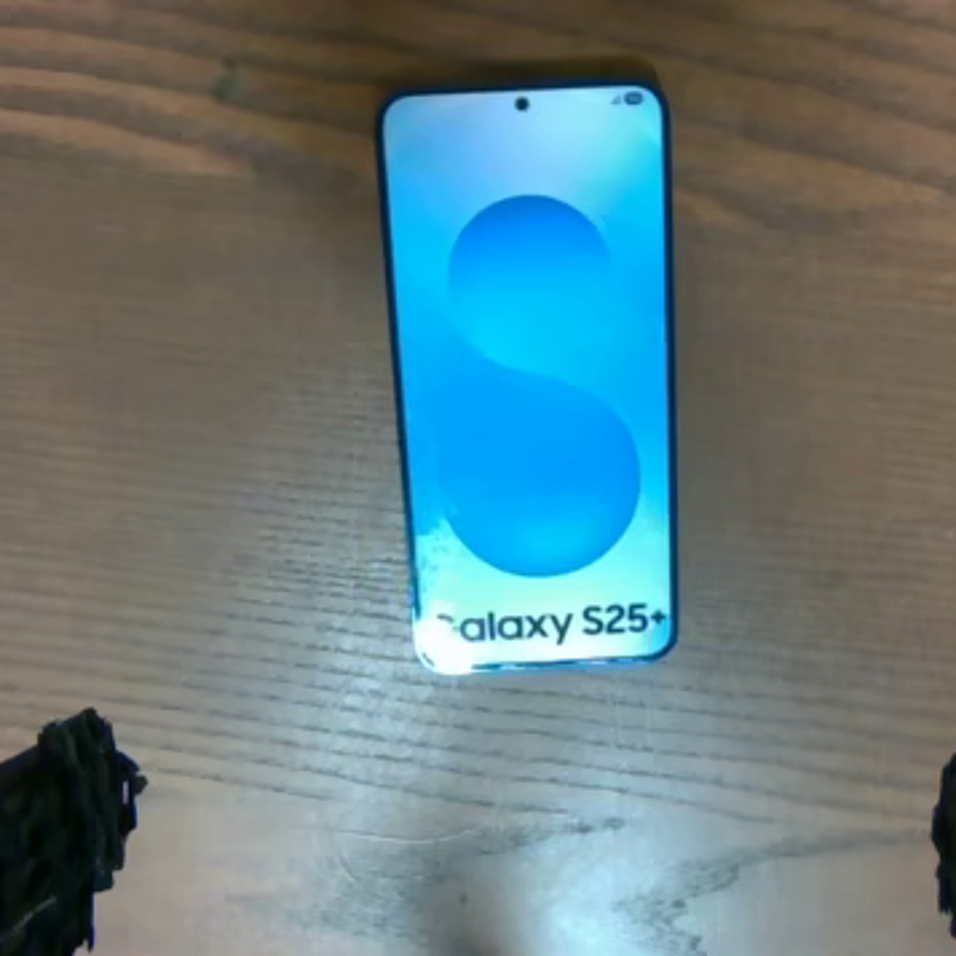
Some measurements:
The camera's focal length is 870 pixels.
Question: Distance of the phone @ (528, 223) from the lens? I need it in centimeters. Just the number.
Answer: 22.4

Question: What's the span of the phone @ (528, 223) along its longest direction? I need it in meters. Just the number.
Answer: 0.156

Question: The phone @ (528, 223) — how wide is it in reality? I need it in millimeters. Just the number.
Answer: 74

